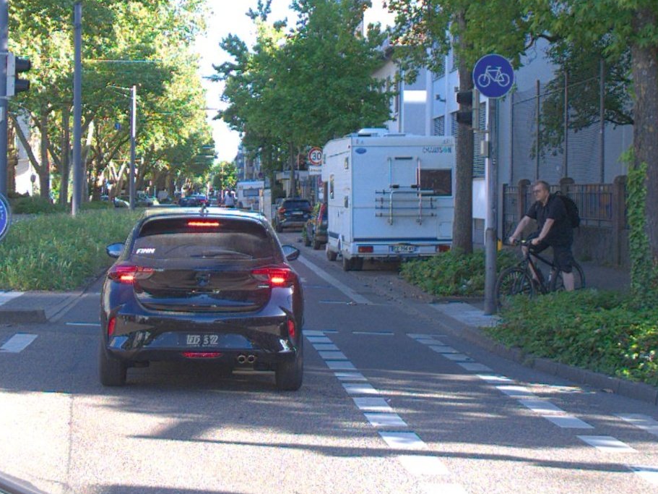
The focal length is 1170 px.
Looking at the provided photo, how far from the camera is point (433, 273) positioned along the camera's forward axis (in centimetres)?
2021

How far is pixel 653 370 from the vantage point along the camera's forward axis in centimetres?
1057

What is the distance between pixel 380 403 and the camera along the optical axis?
9.43m

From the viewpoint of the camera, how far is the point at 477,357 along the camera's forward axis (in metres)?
12.7

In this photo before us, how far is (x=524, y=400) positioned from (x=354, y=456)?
9.43ft

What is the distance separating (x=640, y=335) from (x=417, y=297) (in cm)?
896

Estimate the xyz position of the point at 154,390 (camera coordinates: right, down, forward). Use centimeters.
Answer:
(-144, 113, 961)

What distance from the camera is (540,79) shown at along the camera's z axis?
117 feet

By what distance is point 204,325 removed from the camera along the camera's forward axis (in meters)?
8.80

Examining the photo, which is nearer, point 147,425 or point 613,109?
point 147,425

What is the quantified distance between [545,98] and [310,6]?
13616 millimetres

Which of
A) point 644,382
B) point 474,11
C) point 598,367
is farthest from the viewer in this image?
point 474,11

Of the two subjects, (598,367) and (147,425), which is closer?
(147,425)

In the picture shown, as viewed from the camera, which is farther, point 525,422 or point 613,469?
point 525,422

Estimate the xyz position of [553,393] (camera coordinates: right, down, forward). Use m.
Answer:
(1.94, 1.20, 10.37)

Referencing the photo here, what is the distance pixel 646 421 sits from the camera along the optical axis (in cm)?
910

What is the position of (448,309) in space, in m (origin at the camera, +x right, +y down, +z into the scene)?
(1.81, 0.91, 18.03)

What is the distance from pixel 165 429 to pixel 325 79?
35.3 metres

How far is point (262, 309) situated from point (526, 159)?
27.6 meters

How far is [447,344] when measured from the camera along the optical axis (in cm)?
1376

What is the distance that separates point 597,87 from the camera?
1130 inches

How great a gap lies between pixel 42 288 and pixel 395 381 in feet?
29.9

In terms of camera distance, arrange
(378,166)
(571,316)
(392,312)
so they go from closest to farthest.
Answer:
(571,316)
(392,312)
(378,166)
